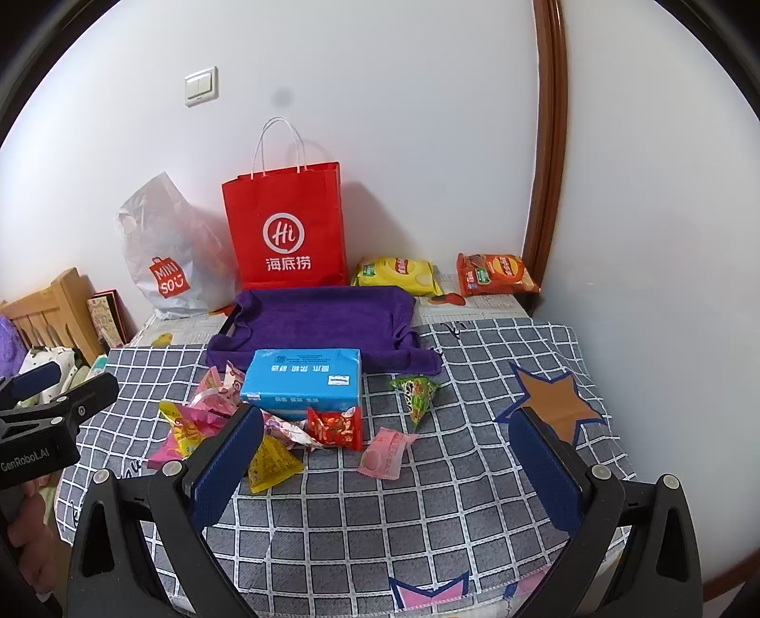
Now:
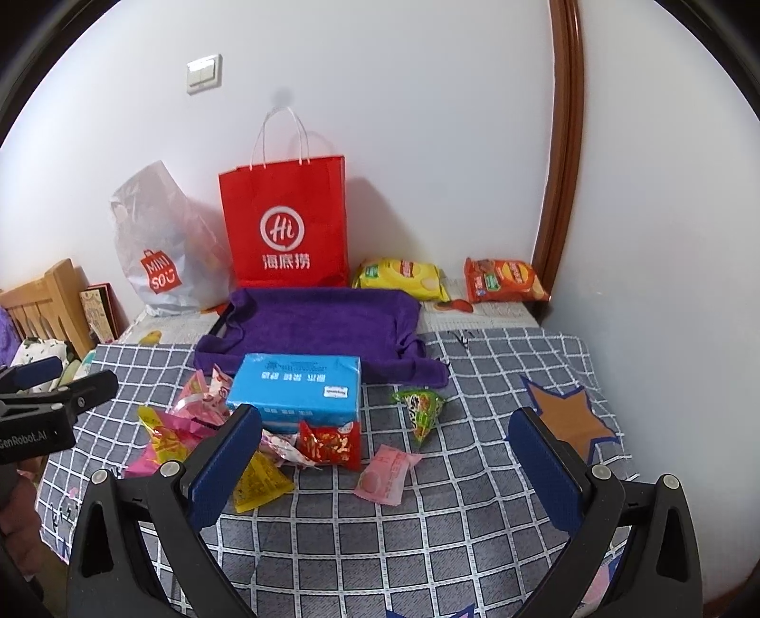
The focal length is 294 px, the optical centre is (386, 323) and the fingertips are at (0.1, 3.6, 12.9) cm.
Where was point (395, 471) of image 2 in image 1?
[393, 449]
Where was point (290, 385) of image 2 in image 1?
[298, 376]
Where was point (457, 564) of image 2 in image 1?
[452, 534]
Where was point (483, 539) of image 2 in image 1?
[475, 510]
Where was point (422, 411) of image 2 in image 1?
[417, 395]
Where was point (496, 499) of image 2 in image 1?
[486, 474]
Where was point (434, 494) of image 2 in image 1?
[430, 469]
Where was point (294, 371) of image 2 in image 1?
[301, 363]
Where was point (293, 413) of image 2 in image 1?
[301, 401]
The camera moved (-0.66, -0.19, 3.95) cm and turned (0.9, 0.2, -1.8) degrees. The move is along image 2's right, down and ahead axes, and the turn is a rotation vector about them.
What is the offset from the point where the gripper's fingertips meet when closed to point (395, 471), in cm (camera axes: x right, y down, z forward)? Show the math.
Match in image 1: (393, 449)
Lens distortion: too large to triangulate
Depth: about 27.3 cm
Right of the camera: about 0.9 cm
Down from the camera: about 15.1 cm
From the fingertips = (right, down, depth) - fingertips = (0.9, 15.1, 27.3) - (0.1, 3.6, 12.9) = (0.8, 11.5, 14.4) cm
Would the fingertips close on that exact spot? no
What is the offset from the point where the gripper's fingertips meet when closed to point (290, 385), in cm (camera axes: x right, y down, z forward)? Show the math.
Match in image 1: (298, 376)
Lens distortion: small
With the camera's turn undone = (298, 376) rotated by (-0.9, -0.2, 1.8) degrees = (295, 378)
Parallax in y = 378 - 385 = -7 px, too small to triangulate
Depth: about 31.5 cm
Right of the camera: about -10.9 cm
Down from the camera: about 7.0 cm
From the fingertips = (right, down, depth) - fingertips = (-10.9, 7.0, 31.5) - (0.1, 3.6, 12.9) = (-11.0, 3.4, 18.6) cm
Would the fingertips close on that exact spot? no
